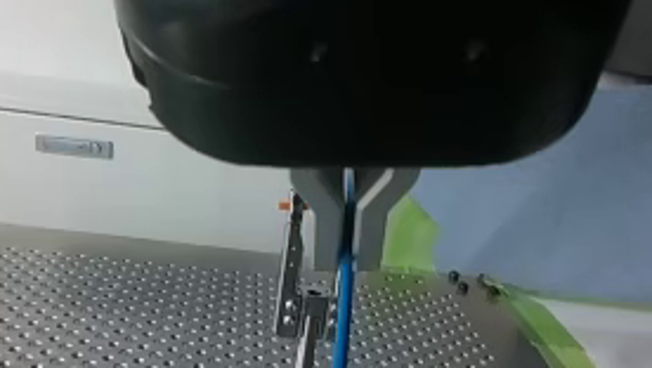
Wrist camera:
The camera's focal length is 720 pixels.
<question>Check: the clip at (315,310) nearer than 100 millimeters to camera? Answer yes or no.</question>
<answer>no</answer>
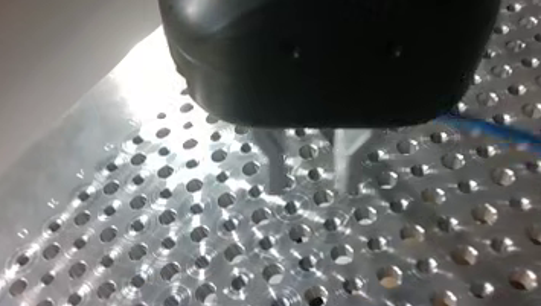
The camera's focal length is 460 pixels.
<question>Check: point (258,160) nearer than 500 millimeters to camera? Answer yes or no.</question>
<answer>yes</answer>
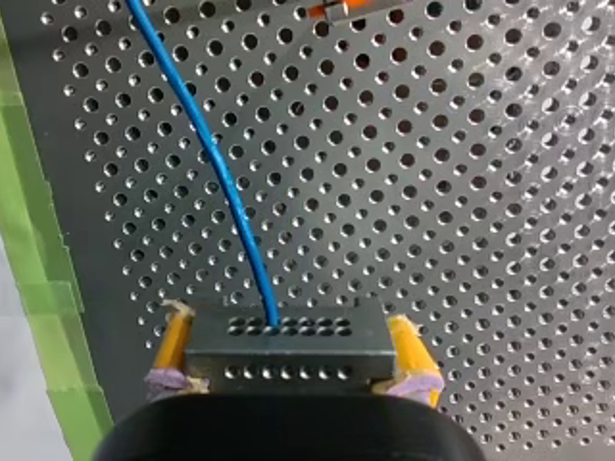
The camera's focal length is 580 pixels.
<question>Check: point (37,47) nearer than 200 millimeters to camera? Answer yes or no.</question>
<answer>no</answer>
